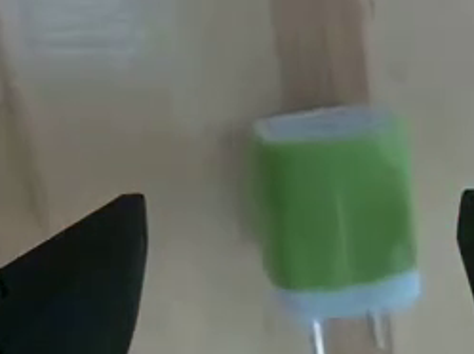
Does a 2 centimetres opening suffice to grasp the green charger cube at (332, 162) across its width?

No

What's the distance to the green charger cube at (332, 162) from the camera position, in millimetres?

The estimated depth of the green charger cube at (332, 162) from the camera is 124 millimetres.

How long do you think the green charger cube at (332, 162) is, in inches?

From one end to the other, the green charger cube at (332, 162) is roughly 2 inches.

